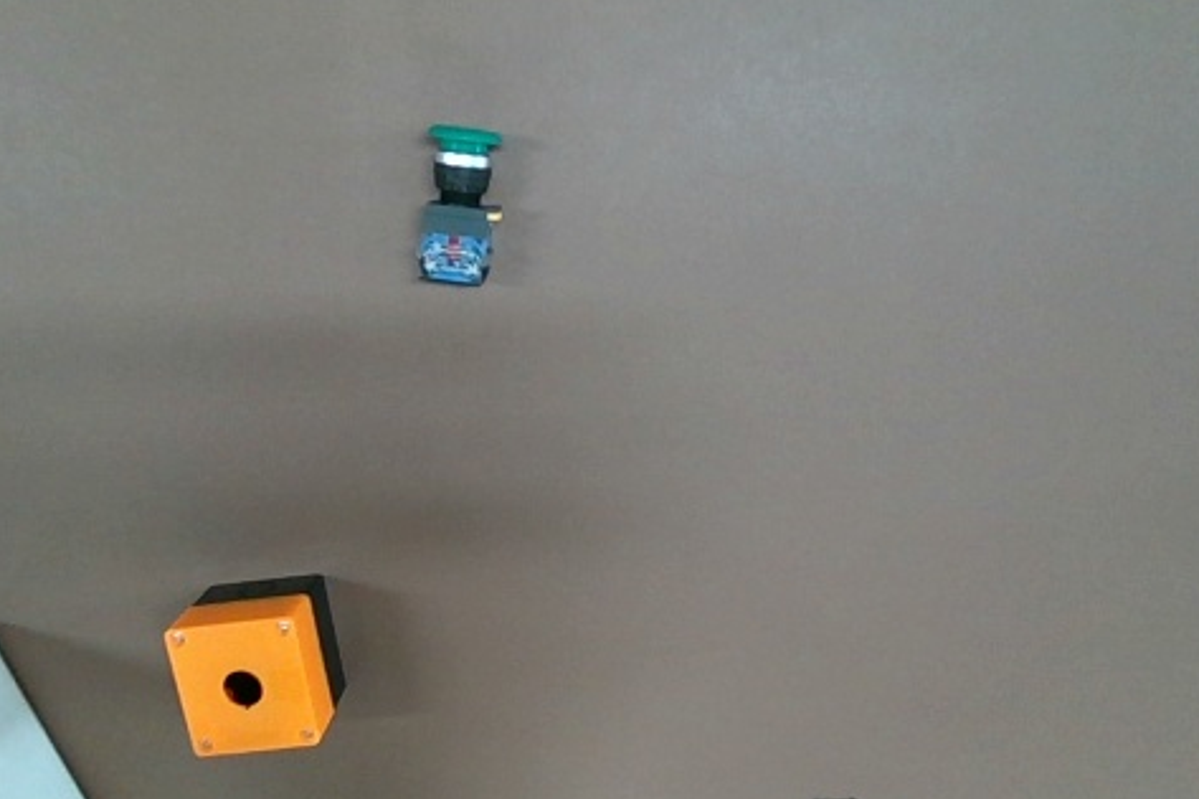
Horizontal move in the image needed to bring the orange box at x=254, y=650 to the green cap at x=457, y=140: right.
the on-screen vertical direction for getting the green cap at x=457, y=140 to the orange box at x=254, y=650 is down
